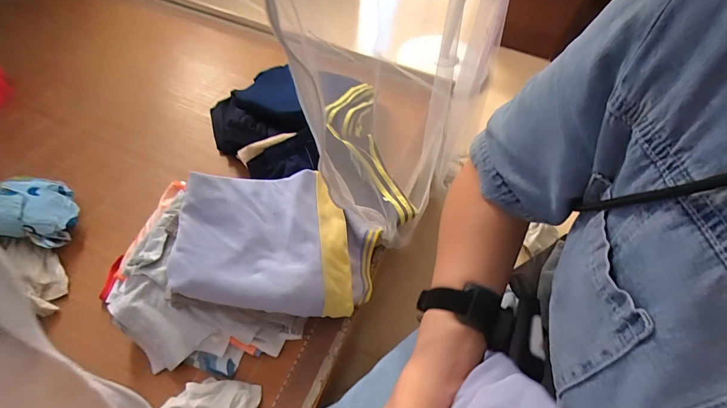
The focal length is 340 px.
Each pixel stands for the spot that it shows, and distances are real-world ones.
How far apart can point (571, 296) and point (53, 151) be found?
97.6 centimetres

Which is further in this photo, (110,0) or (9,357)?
(110,0)

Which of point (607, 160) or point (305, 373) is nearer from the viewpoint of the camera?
point (607, 160)

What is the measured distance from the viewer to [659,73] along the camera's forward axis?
17.2cm

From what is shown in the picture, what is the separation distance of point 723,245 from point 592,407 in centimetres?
11.4

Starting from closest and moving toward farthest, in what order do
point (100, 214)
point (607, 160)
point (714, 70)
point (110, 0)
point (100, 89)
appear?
point (714, 70), point (607, 160), point (100, 214), point (100, 89), point (110, 0)

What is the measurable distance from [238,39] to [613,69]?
103.8 cm

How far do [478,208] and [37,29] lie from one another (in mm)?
1291

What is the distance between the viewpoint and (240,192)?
0.559m

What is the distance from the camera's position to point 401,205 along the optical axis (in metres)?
0.669

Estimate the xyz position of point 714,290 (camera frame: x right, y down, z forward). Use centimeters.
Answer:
(15.4, 3.8, 15.1)

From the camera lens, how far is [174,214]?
0.600m

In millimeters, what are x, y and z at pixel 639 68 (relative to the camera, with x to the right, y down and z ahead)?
(143, -71, 179)

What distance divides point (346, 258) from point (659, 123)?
44.0 cm

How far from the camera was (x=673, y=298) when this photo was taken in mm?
159

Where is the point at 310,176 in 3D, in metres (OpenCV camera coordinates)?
(-0.092, -0.048, 0.588)

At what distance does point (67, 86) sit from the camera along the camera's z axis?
89.2 cm

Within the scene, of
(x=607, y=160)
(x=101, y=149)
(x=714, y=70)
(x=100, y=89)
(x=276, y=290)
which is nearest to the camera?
(x=714, y=70)

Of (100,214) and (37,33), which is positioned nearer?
(100,214)

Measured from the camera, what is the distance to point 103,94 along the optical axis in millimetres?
877

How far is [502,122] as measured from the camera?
29.9cm

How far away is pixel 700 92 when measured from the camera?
157 mm

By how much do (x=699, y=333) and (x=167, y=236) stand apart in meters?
0.638
